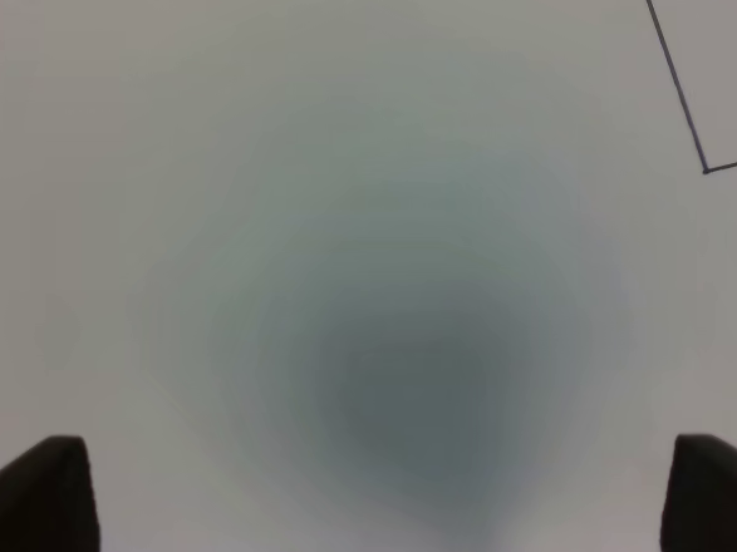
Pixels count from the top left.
Relative to the camera, the spot at (731, 541) sits at a depth of 103 mm.
The real-world distance between the spot at (525, 536) and the spot at (711, 11) is approximately 320 mm.
The spot at (136, 504) appears at a camera distance of 430 mm.
